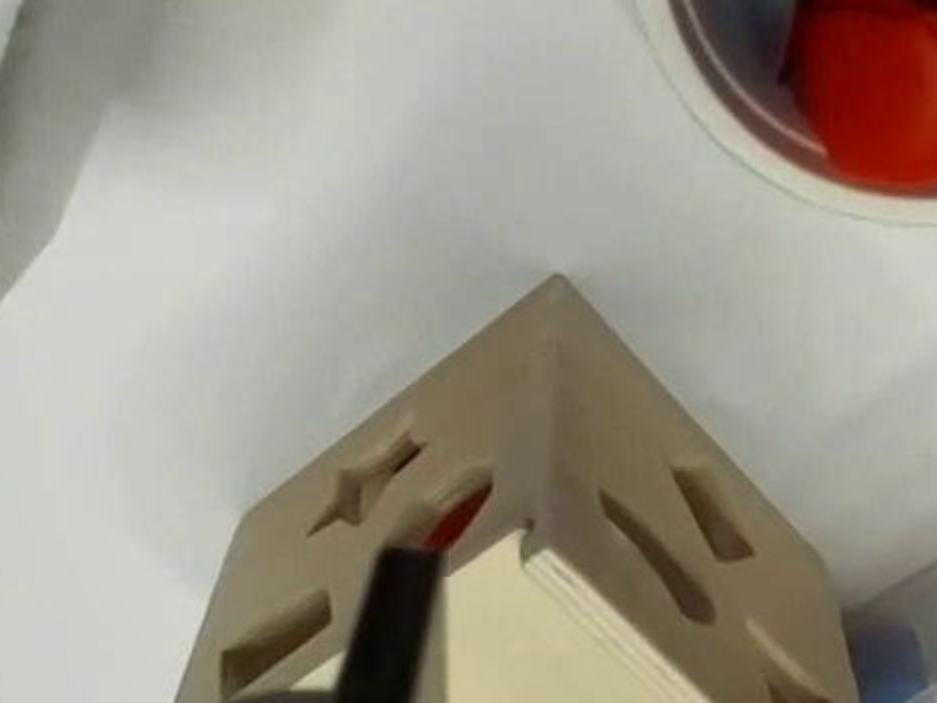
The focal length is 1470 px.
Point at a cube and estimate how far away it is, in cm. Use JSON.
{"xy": [569, 655], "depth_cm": 35.0}
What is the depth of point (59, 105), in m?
0.293
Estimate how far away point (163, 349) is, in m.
0.452
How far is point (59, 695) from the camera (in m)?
0.526
